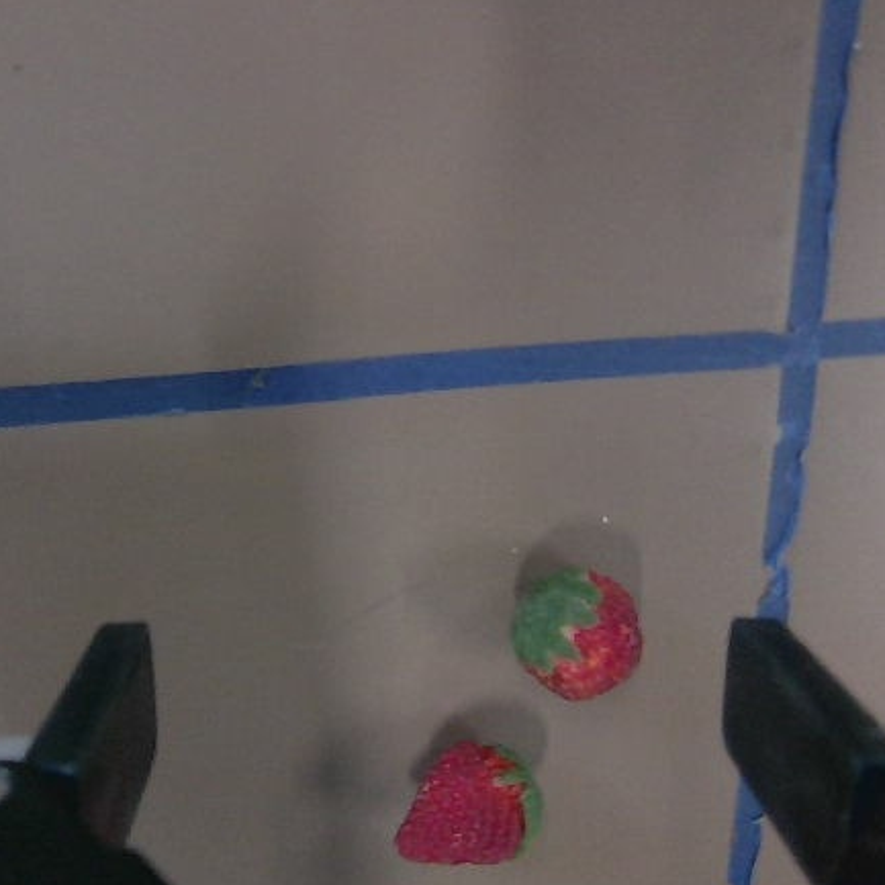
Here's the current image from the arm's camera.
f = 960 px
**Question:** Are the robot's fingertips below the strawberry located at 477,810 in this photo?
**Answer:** No.

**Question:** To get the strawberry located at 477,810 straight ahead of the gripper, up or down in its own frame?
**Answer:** Down.

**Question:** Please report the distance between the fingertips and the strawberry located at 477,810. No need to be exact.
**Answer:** 10 cm.

